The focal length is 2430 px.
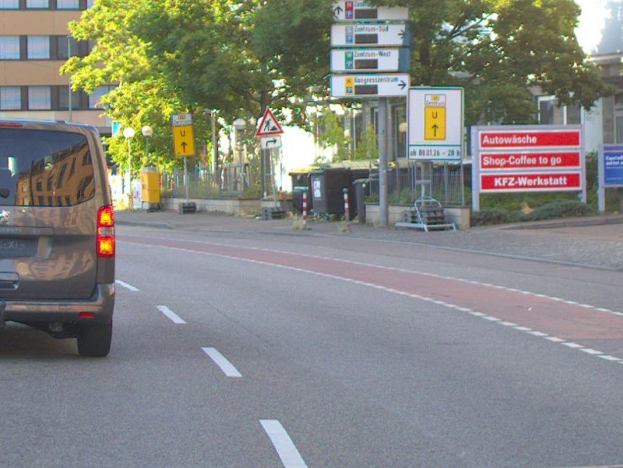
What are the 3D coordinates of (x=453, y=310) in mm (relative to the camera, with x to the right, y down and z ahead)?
(1423, 763, 24465)

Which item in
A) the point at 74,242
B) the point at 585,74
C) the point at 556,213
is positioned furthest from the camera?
the point at 585,74

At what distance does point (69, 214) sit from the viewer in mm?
18165

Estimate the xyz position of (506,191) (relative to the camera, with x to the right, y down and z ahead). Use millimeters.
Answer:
(4449, -969, 55706)

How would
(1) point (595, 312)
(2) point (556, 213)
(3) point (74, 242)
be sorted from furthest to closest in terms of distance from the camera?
1. (2) point (556, 213)
2. (1) point (595, 312)
3. (3) point (74, 242)

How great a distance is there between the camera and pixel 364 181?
53.4 m

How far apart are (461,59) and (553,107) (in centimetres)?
282

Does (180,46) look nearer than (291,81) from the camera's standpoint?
No

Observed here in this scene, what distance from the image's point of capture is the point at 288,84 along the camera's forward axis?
2786 inches

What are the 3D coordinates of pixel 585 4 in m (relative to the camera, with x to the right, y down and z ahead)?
(6.12, -5.09, 54.49)

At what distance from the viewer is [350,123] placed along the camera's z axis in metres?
66.7

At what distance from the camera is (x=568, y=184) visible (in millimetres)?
57252

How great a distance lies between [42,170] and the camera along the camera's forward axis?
59.7 feet

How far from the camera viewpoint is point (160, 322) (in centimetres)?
2242

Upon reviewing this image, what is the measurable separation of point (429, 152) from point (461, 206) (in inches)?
242

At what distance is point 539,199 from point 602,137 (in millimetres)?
2040

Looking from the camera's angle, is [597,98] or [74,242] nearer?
[74,242]

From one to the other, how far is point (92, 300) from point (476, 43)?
129ft

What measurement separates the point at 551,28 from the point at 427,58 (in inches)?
175

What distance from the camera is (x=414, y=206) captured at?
56.2 meters

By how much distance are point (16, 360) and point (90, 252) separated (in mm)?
988

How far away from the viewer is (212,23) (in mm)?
68013

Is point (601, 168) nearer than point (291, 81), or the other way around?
point (601, 168)
